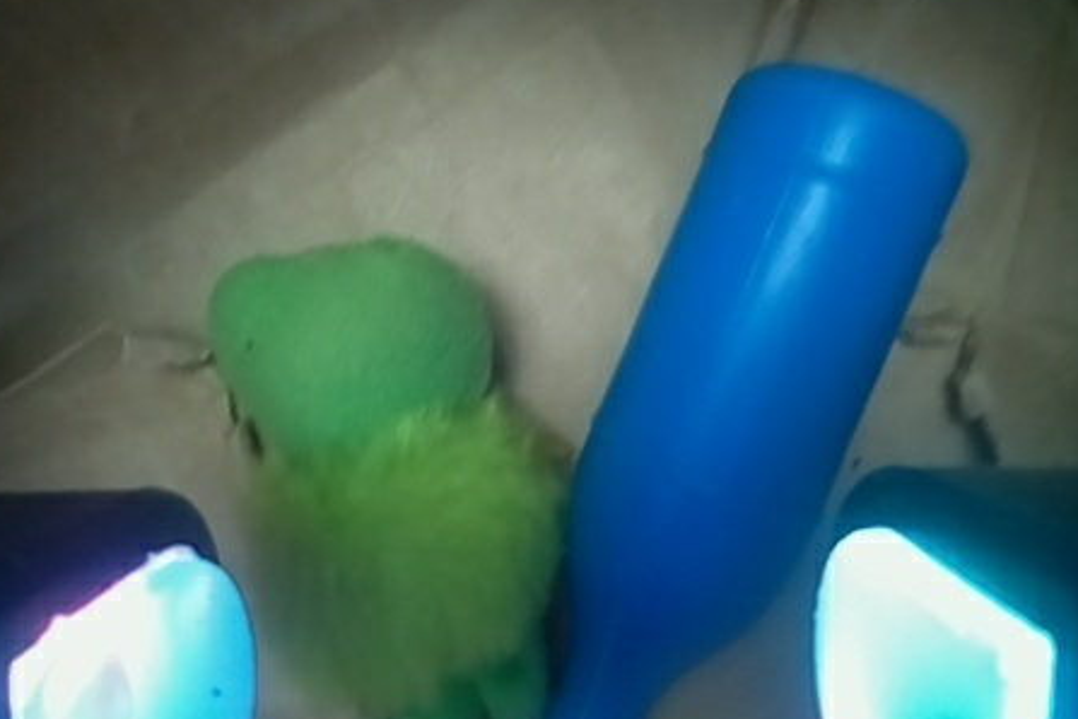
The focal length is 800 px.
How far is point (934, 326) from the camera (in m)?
0.12
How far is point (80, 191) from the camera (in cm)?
12.6
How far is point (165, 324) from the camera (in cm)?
12.9
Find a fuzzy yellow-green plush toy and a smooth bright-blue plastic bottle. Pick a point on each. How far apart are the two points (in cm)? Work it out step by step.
Fuzzy yellow-green plush toy: pixel (403, 505), depth ≈ 9.5 cm
Smooth bright-blue plastic bottle: pixel (830, 174), depth ≈ 9.6 cm
Offset in the image plane ≈ 6.5 cm
Depth offset = 9.6 − 9.5 = 0.1 cm
Total distance = √(offset in the image plane² + depth offset²) = √(6.5² + 0.1²) = 6.5 cm
